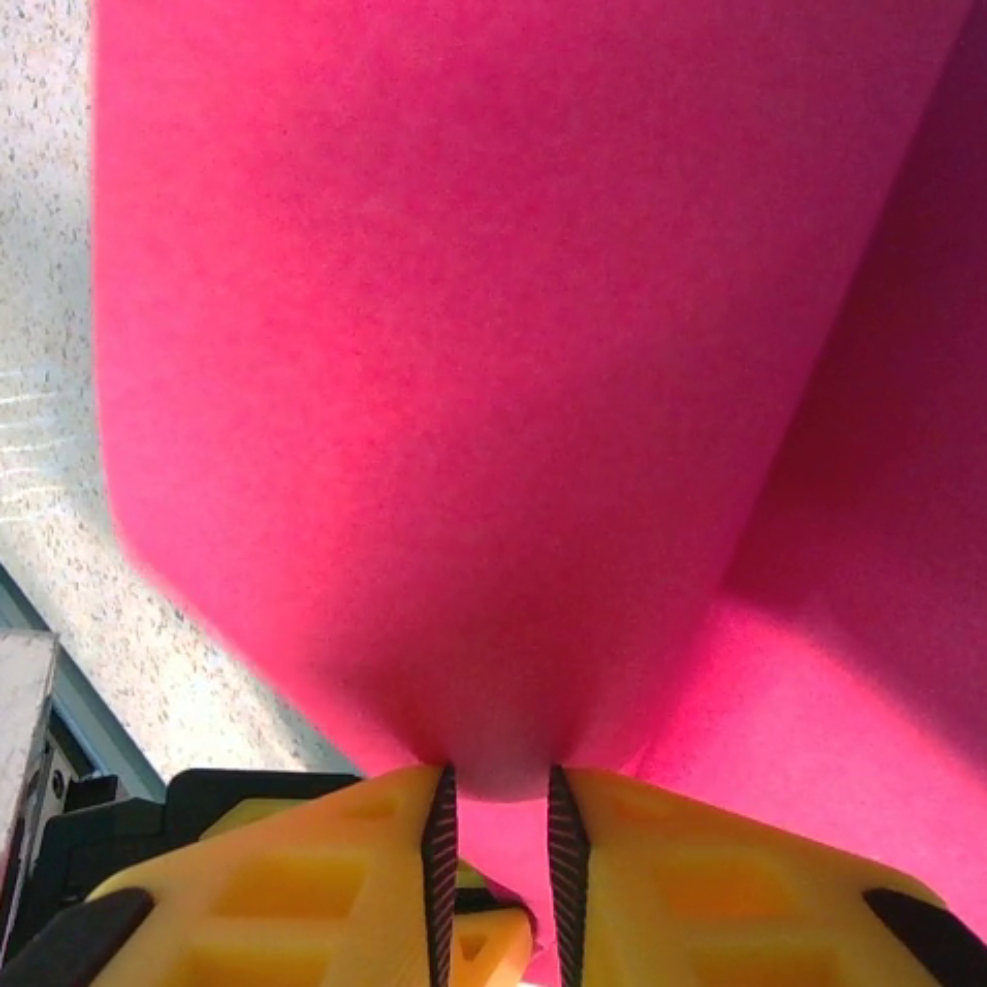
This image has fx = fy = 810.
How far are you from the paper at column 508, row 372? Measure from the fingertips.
Around 4.9 centimetres
